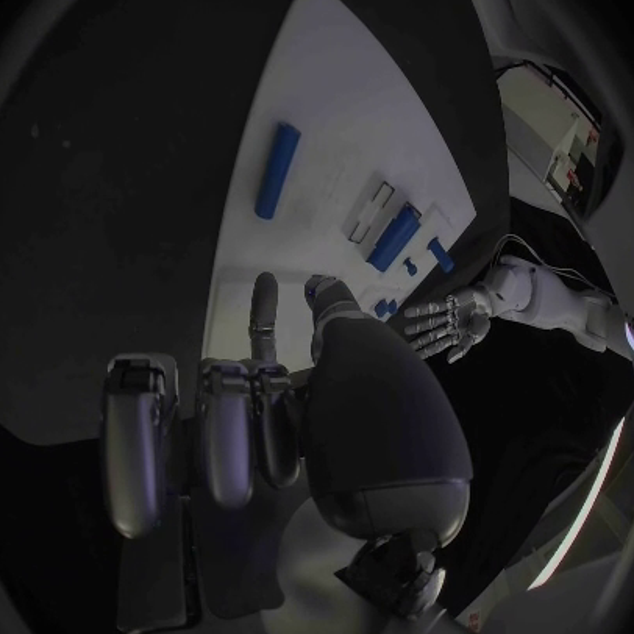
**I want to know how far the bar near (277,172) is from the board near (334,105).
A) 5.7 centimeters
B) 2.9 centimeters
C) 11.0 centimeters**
A

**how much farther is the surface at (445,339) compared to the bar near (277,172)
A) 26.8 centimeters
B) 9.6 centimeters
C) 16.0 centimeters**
A

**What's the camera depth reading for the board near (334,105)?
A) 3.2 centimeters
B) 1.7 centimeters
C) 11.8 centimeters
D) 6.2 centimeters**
C

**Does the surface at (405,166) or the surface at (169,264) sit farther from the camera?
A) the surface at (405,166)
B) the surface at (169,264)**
A

